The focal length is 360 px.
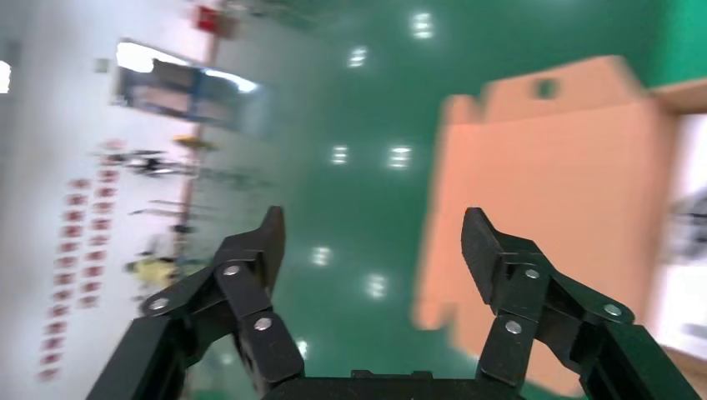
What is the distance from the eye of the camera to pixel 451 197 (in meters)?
0.442

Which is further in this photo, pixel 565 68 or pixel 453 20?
pixel 453 20

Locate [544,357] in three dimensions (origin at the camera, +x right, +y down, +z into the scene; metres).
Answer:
(0.172, 0.139, 0.326)

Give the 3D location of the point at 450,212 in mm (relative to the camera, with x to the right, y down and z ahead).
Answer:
(117, 9, 441)

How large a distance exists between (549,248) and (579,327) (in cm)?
26.4

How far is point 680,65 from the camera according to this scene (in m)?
0.308

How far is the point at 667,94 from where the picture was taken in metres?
0.278

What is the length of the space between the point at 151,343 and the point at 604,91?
36.9cm

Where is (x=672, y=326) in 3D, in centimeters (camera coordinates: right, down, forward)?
(26.3, 10.1, 29.8)

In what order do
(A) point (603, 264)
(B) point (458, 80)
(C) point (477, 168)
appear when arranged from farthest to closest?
1. (B) point (458, 80)
2. (C) point (477, 168)
3. (A) point (603, 264)

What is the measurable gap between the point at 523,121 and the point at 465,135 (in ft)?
0.250

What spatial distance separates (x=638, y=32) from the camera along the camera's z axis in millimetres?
339

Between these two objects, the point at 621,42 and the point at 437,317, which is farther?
the point at 437,317

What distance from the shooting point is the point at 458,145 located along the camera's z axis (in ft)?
1.449

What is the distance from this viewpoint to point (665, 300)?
0.302m

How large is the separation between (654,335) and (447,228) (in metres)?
0.214

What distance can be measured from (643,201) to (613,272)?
0.067 metres

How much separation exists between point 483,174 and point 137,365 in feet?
1.268

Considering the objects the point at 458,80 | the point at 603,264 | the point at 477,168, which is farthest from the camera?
the point at 458,80

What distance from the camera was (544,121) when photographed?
1.156 feet

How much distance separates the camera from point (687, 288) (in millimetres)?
292

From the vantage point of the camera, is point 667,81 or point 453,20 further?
point 453,20

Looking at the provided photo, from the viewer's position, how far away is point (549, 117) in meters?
0.348
